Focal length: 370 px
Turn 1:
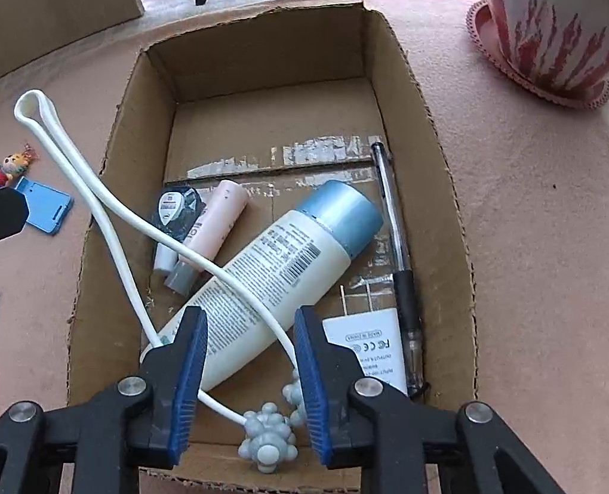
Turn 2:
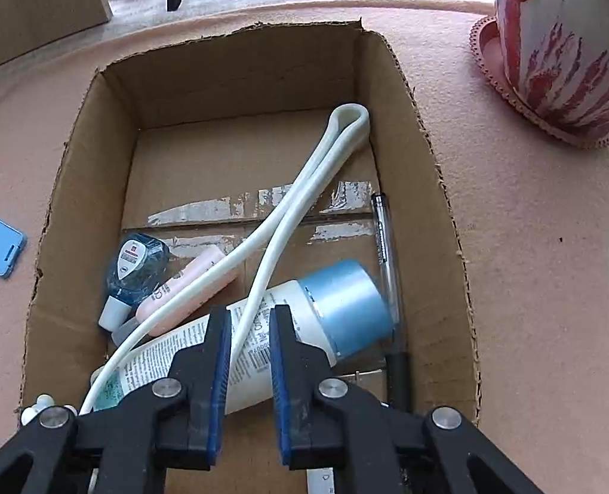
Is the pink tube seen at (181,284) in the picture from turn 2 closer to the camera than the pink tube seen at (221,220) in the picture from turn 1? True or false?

true

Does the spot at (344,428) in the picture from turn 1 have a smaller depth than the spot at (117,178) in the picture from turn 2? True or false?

true

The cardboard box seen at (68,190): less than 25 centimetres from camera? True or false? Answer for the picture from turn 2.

true

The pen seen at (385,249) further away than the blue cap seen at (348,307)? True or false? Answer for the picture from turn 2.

true

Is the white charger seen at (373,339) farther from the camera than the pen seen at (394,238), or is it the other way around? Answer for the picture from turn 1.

the pen

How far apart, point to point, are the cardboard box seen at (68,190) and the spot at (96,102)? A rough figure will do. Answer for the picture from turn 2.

6 centimetres

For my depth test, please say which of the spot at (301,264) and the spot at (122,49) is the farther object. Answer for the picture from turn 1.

the spot at (122,49)

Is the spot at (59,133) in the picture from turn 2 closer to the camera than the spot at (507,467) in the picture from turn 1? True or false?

false

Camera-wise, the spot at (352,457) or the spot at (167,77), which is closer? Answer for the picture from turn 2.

the spot at (352,457)

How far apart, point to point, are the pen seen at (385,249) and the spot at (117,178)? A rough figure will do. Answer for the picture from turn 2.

16 centimetres

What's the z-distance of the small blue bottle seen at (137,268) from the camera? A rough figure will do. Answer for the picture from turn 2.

18 centimetres

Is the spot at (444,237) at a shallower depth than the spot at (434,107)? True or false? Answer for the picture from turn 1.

true

